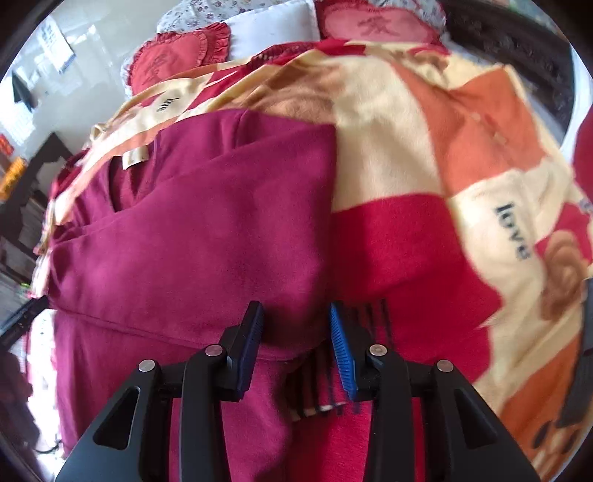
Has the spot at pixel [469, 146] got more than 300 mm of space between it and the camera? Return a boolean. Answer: false
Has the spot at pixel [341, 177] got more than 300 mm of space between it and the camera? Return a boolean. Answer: false
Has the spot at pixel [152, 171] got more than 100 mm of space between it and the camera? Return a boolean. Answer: true
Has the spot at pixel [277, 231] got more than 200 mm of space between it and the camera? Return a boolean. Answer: false
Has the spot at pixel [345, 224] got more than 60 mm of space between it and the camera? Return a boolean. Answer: true
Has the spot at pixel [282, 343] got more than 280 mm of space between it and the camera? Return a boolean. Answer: false
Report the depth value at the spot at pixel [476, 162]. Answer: 148 mm
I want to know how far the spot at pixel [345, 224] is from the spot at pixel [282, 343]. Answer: 82 mm
